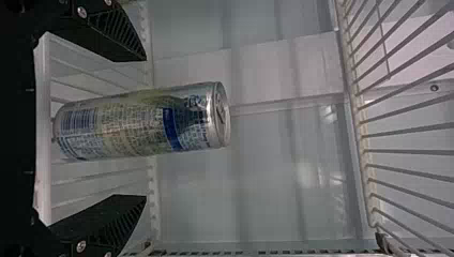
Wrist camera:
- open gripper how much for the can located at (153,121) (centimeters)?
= 5.1
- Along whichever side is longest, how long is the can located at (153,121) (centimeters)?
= 13.7
